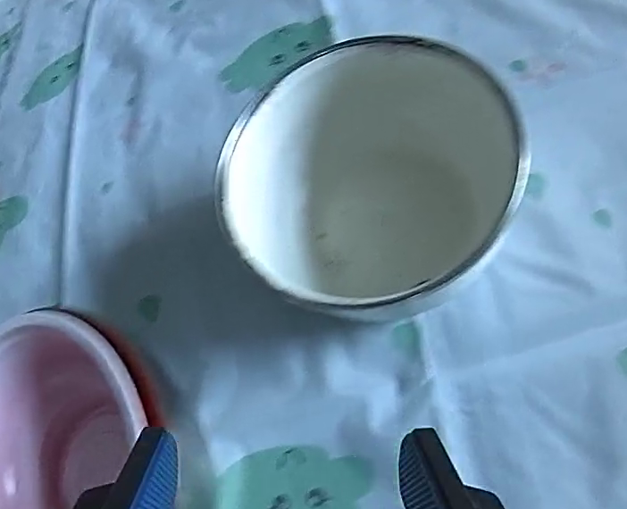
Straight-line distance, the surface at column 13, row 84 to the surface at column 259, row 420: 346 mm.
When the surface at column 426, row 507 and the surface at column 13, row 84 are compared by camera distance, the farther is the surface at column 13, row 84.
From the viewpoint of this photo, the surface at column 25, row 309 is 274 mm away.
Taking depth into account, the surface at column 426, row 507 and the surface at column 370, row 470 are 93 mm apart.
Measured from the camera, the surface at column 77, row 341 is 167 mm away.
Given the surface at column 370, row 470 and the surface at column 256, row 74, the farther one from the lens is the surface at column 256, row 74.
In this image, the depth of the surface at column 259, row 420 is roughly 204 mm.
